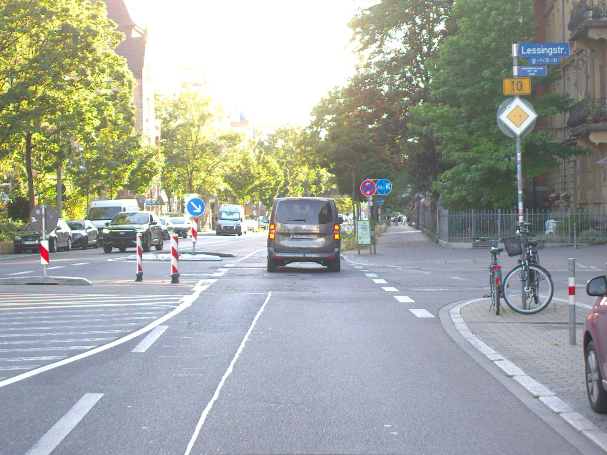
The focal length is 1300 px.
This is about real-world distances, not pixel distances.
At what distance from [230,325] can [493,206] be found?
127 feet

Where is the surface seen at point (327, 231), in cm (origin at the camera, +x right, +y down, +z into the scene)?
(59, 10, 3188)

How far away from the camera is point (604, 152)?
50.9 m

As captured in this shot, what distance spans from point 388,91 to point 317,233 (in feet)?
106

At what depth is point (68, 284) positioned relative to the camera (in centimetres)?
2596

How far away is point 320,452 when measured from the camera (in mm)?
8112

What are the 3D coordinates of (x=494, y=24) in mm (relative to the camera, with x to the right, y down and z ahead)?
(7363, -7804, 50111)

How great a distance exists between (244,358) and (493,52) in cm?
3901

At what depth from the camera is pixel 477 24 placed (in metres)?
50.1

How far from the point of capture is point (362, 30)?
208ft

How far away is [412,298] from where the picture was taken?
2204 centimetres

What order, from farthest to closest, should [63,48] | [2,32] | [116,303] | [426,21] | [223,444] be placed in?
[426,21]
[63,48]
[2,32]
[116,303]
[223,444]

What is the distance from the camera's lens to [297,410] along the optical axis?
31.9 feet

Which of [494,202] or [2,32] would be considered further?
[494,202]

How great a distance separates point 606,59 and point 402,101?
1701cm

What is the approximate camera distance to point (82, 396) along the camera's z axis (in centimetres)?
1035

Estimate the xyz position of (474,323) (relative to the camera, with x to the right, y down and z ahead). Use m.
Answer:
(2.27, 1.28, 17.28)

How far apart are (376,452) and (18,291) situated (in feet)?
52.1

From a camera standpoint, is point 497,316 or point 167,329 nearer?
point 167,329

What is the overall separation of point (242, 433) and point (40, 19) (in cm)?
4852

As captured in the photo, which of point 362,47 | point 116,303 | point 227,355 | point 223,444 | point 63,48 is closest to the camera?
point 223,444

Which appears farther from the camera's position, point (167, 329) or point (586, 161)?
point (586, 161)

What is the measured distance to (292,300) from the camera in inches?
838
